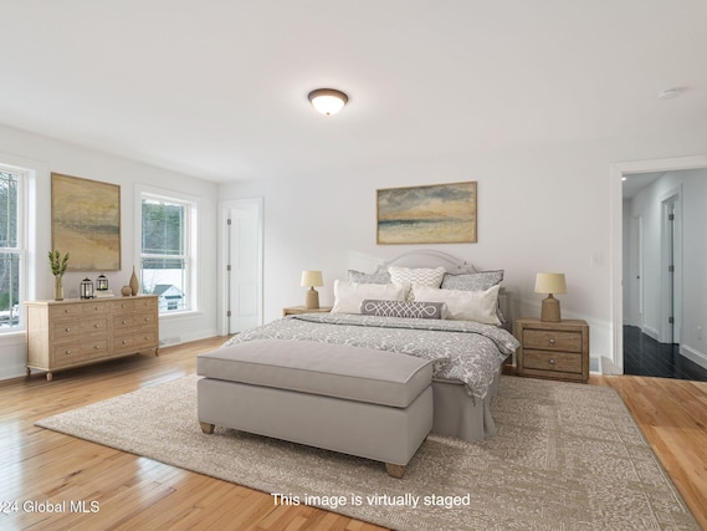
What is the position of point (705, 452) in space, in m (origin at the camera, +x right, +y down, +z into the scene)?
(2.01, 1.07, 2.20)

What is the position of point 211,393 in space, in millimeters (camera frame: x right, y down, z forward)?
(-853, 775, 2461)

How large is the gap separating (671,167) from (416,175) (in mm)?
2520

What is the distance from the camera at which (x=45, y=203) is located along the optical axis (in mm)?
4154

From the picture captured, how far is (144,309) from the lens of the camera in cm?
474

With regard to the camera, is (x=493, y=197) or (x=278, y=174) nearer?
(x=493, y=197)

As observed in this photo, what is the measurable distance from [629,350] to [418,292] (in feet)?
10.8

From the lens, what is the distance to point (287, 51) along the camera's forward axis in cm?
244

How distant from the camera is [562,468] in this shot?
2033 mm

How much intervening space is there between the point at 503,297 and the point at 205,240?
4255 millimetres

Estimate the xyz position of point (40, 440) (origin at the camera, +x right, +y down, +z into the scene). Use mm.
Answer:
(-1893, 1063, 2510)

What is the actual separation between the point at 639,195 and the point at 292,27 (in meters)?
7.18

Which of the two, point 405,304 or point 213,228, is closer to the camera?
point 405,304

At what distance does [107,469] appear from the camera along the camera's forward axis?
215cm

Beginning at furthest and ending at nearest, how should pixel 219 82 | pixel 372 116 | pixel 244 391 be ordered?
pixel 372 116
pixel 219 82
pixel 244 391

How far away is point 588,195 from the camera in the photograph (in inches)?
157

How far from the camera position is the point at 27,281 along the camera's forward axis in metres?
4.09

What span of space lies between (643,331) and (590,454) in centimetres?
554

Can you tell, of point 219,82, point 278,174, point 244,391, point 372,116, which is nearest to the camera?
point 244,391

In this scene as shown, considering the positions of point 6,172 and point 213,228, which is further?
point 213,228

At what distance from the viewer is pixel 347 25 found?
7.11 ft

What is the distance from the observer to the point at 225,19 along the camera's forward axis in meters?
2.14

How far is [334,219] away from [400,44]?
10.2ft
